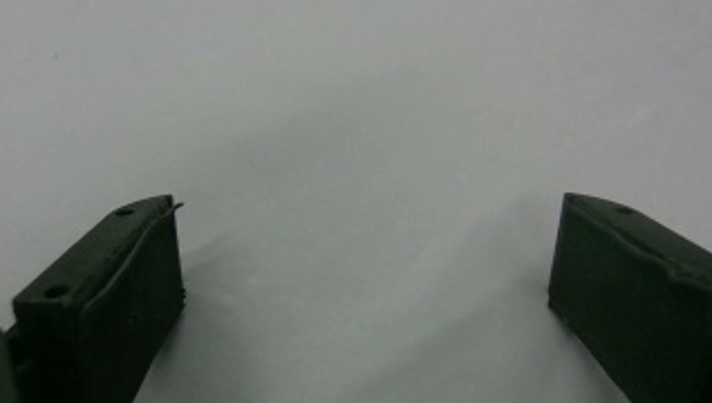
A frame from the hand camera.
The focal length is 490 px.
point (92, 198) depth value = 11 centimetres.
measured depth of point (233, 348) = 10 centimetres.
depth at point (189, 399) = 9 centimetres.
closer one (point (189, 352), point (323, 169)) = Point (189, 352).
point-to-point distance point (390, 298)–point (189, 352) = 4 centimetres.
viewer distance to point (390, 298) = 10 centimetres.
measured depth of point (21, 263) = 10 centimetres.
